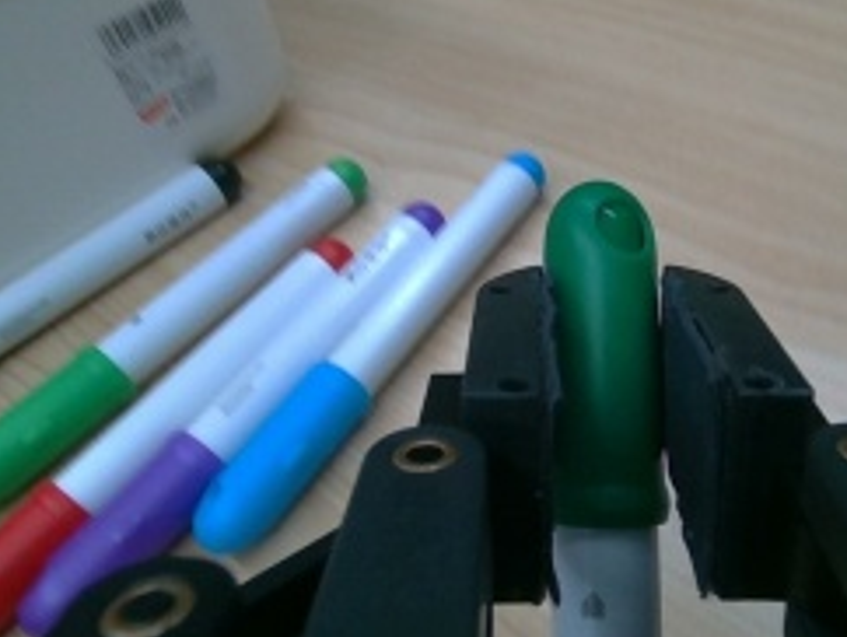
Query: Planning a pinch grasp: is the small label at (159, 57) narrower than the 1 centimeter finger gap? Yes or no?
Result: no
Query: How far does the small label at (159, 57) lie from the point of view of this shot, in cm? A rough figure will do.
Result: Its depth is about 21 centimeters.
